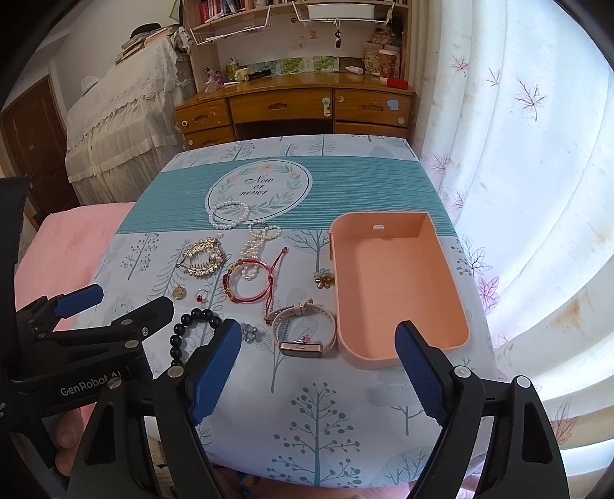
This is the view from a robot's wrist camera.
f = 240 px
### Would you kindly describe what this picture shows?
Black and blue gripper arms reach over a table covered with a tree-patterned cloth, on which bracelets, beads and other jewellery lie beside an empty peach tray, with a wooden desk behind and a sheer curtain on the right.

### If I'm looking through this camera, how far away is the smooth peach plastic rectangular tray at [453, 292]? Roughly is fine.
22 cm.

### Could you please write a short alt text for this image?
Robotic grippers over a table with assorted jewellery and an empty tray.

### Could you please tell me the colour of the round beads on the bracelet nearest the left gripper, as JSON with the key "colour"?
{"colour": "black"}

